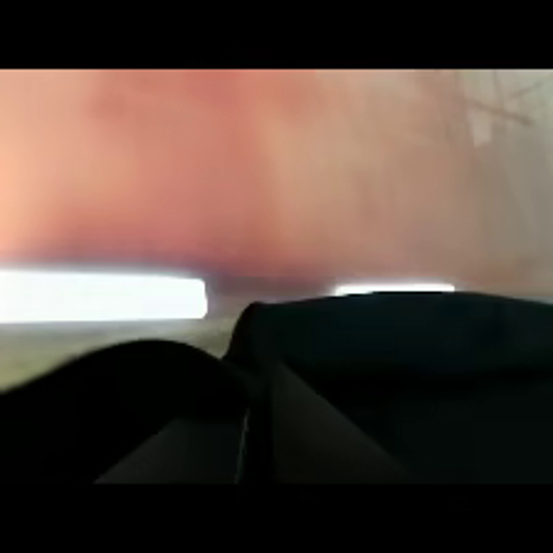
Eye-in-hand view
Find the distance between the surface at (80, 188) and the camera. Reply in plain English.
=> The surface at (80, 188) sits 36.2 centimetres from the camera.
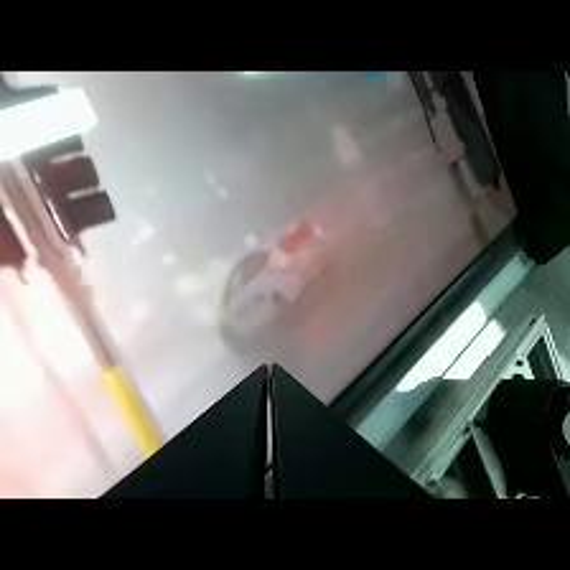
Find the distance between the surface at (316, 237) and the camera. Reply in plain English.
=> The surface at (316, 237) sits 64.0 centimetres from the camera.
